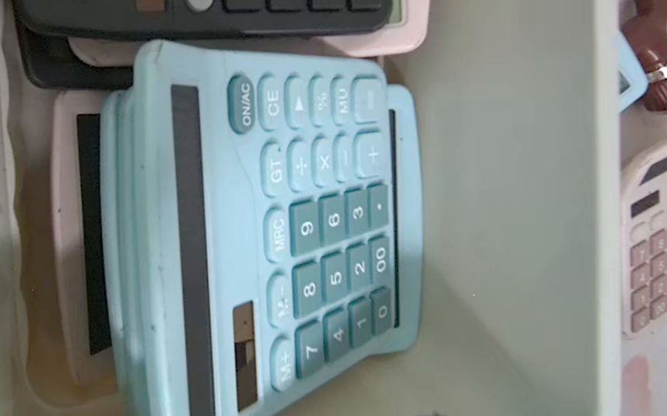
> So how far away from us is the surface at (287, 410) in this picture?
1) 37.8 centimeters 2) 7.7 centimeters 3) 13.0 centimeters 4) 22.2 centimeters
4)
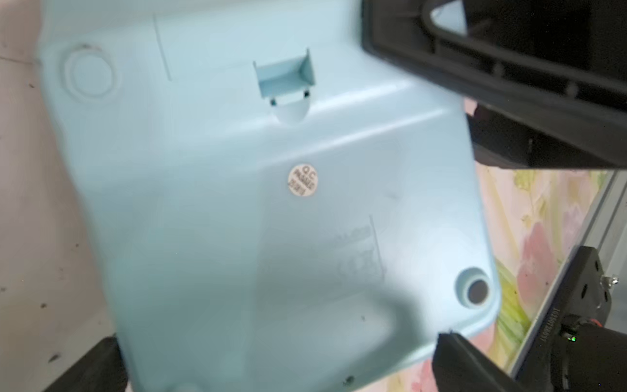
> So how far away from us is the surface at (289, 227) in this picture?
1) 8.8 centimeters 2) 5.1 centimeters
1)
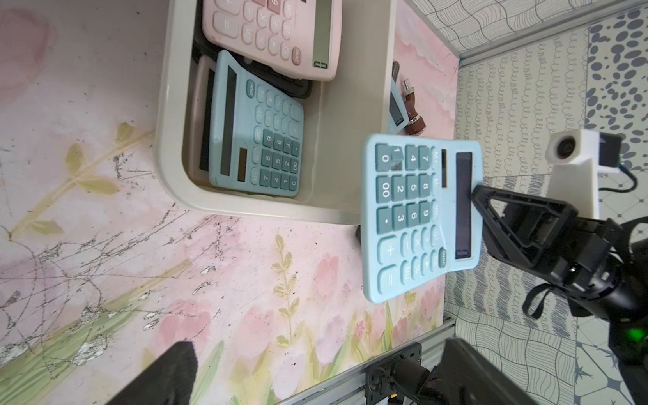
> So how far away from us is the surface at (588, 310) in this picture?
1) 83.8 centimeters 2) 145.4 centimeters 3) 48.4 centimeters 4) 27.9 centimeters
4)
